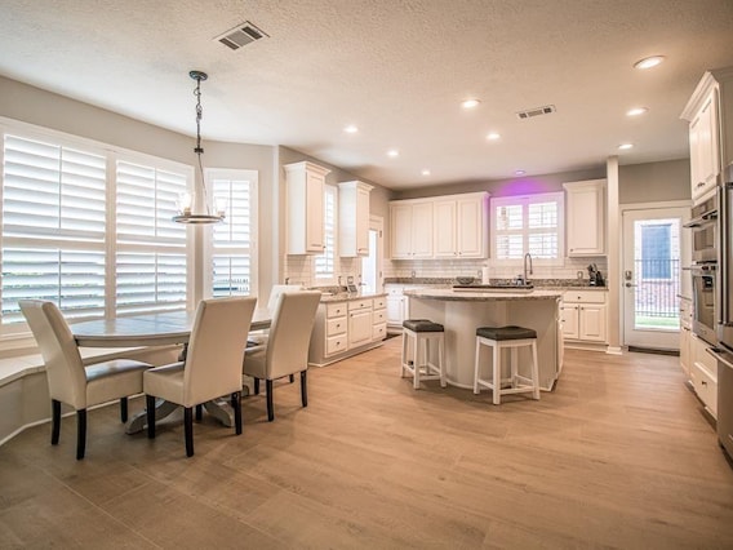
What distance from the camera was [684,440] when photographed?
9.19 ft

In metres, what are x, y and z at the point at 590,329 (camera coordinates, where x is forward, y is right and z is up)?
(5.75, 3.19, -0.78)

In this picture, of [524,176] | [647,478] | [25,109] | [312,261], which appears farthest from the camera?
[524,176]

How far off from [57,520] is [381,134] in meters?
4.29

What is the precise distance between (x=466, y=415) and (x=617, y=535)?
4.79 feet

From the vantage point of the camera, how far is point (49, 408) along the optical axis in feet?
10.3

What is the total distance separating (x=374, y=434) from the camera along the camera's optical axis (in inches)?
114

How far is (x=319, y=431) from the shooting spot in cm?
294

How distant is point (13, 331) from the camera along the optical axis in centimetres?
325

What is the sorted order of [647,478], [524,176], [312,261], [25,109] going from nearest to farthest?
[647,478], [25,109], [312,261], [524,176]

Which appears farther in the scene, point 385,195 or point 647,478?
point 385,195

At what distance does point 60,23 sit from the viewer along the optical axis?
256cm

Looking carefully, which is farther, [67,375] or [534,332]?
[534,332]

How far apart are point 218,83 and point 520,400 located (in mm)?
3783

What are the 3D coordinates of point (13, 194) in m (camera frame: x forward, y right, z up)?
(3.24, -2.89, 0.66)

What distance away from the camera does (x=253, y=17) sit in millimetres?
2497

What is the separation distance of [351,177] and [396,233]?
1603 mm

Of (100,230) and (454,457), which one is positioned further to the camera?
(100,230)

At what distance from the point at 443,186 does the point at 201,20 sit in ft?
18.2

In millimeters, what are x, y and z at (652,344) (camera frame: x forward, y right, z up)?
(5824, 4111, -994)

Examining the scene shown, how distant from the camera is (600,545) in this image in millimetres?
1767

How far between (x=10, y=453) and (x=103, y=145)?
2.74 m

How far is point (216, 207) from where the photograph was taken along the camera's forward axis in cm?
479
